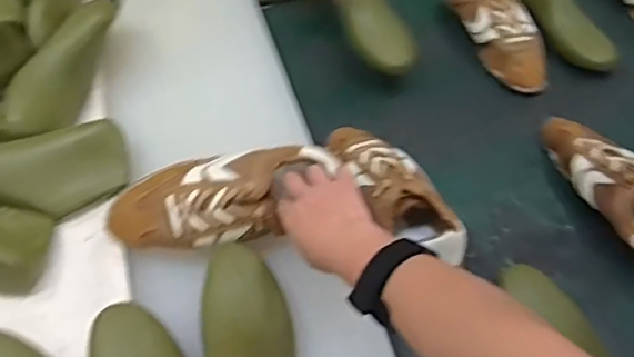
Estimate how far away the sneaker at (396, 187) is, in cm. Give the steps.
Opposite edges: (351, 128), (452, 265)
Actual size across the line of sight ≈ 19.6 cm
Apparent size = sqrt((452 - 351)^2 + (265 - 128)^2) = 170 px
Focal length ≈ 620 px
Depth = focal length * actual size / apparent size = 620 * 19.6 / 170 = 71.5 cm
